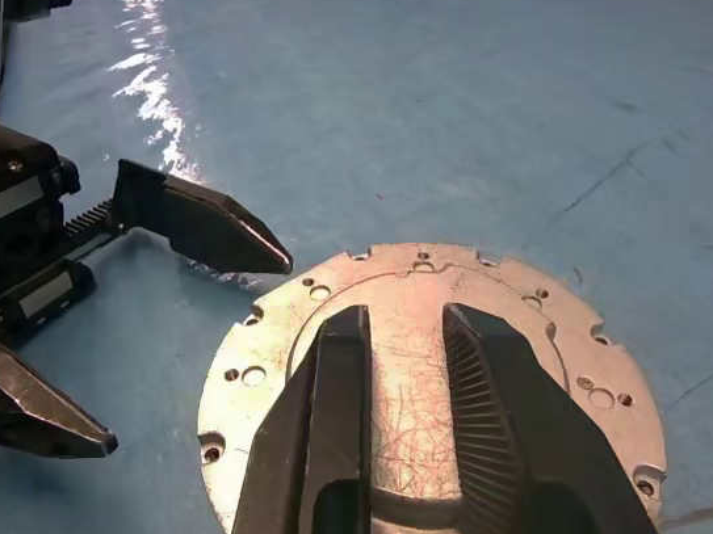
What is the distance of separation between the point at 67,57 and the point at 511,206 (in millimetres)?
324

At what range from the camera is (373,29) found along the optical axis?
1.189 feet

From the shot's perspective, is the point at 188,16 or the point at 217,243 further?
the point at 188,16

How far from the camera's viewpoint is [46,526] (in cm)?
12.7

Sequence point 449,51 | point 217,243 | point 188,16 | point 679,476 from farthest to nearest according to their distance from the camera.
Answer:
point 188,16 → point 449,51 → point 217,243 → point 679,476

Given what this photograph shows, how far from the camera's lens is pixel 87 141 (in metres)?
0.265

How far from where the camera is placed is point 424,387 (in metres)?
0.102

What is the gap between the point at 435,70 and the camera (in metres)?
0.307

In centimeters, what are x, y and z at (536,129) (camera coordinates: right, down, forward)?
(8.7, -6.6, 25.2)

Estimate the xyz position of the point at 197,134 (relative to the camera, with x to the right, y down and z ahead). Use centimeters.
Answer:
(-8.2, -6.8, 26.5)

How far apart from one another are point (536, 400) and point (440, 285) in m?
0.059

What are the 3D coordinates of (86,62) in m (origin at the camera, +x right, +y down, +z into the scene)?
(-0.183, -0.138, 0.345)

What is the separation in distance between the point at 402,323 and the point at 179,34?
345 mm

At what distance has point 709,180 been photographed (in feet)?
0.707

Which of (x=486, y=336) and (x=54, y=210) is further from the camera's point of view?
(x=54, y=210)

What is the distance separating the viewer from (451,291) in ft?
0.416

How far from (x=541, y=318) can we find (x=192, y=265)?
124 mm

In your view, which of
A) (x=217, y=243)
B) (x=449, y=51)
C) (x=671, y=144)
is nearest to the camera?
(x=217, y=243)

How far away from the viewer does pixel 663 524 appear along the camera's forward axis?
12.3 cm

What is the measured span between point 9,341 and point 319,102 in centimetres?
19.2

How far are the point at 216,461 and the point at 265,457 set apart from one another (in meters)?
0.040

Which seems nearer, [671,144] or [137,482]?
[137,482]

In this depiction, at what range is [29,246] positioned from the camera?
0.148 metres
